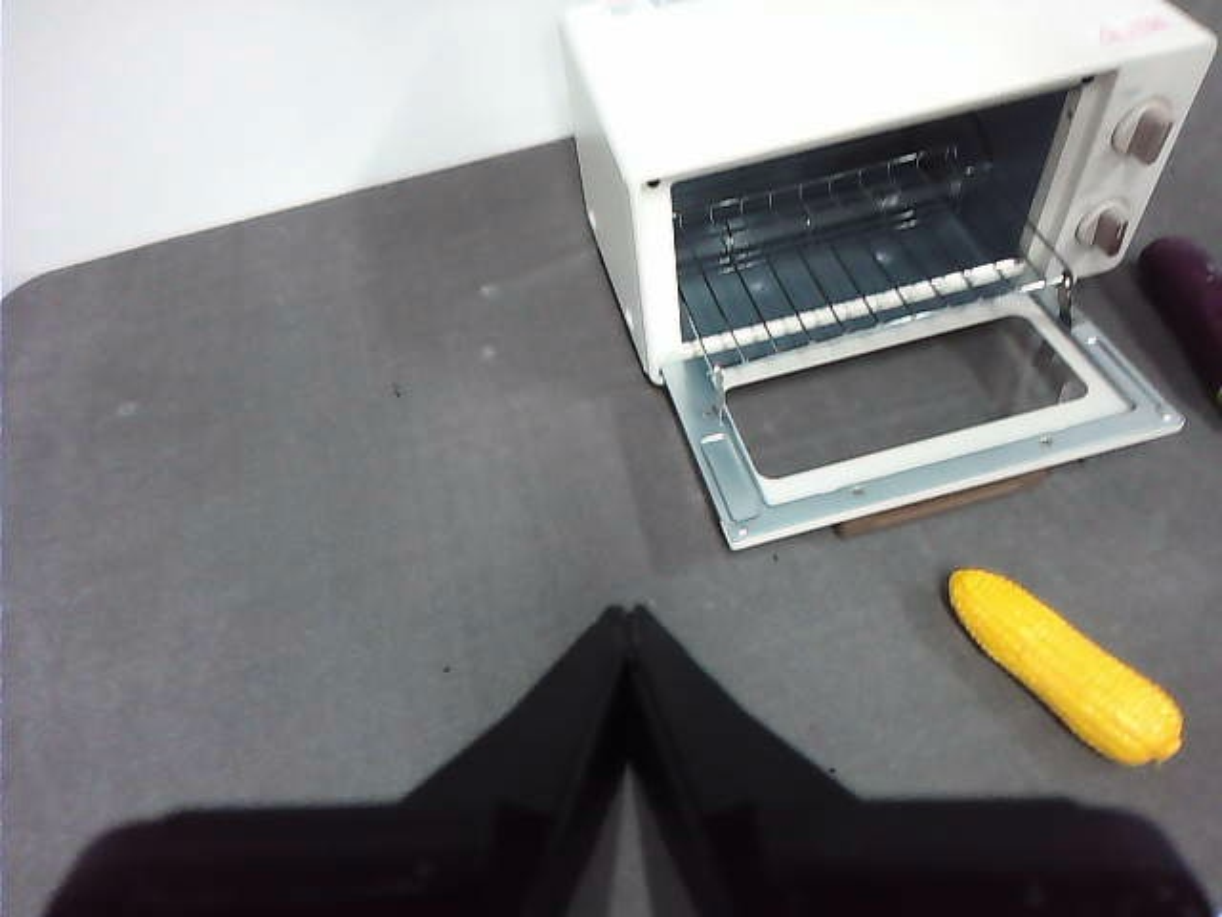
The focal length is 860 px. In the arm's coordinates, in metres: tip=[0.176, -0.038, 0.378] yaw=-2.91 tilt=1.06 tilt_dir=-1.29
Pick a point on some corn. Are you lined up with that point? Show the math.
Corn: pixel (1114, 707)
Spot straight below the gripper: below the image
Gap right in the image ≈ 0.214 m
Gap up in the image ≈ 0.128 m
Image right, in the arm's axes = (cos(yaw), sin(yaw)) = (cos(-2.91), sin(-2.91)) = (-0.973, -0.230)
Image up, in the arm's axes = (-sin(yaw), cos(yaw)) = (0.230, -0.973)
Move = gap right * image right + gap up * image up = 0.214 * (-0.973, -0.230) + 0.128 * (0.230, -0.973) = (-0.179, -0.174) m
Target = tip + move = (0.176, -0.038) + (-0.179, -0.174) = (-0.003, -0.212) m
Length of the move = sqrt((-0.179)^2 + (-0.174)^2) = 0.250 m
Lined up (within 0.02 m)? 0.250 >= 0.02, so no
